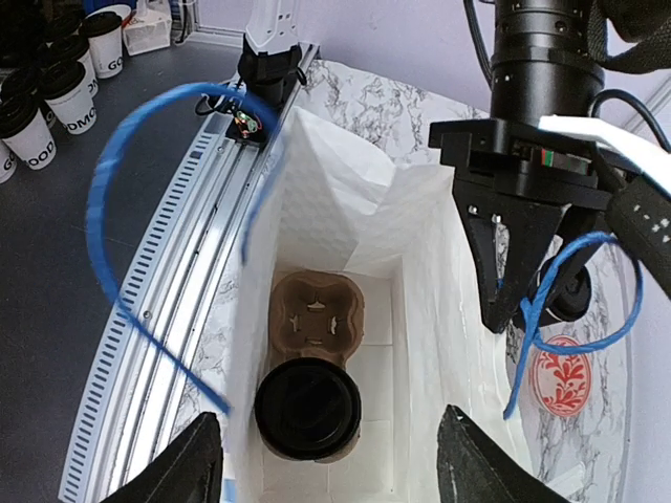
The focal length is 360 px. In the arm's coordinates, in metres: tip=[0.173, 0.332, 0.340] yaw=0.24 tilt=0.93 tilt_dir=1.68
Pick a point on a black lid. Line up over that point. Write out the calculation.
Black lid: pixel (308, 400)
Spot straight below the gripper: (288, 422)
Offset right in the picture ≈ 0.016 m
Offset up in the picture ≈ 0.019 m
Picture right, in the arm's axes = (cos(yaw), sin(yaw)) = (cos(0.24), sin(0.24)) = (0.971, 0.238)
Picture up, in the arm's axes = (-sin(yaw), cos(yaw)) = (-0.238, 0.971)
Move = offset right × picture right + offset up × picture up = 0.016 × (0.971, 0.238) + 0.019 × (-0.238, 0.971) = (0.011, 0.022) m
Target = tip + move = (0.173, 0.332) + (0.011, 0.022) = (0.184, 0.354) m
Distance to move = √(0.011² + 0.022²) = 0.025 m
Already lined up (within 0.02 m)? 0.025 ≥ 0.02, so no
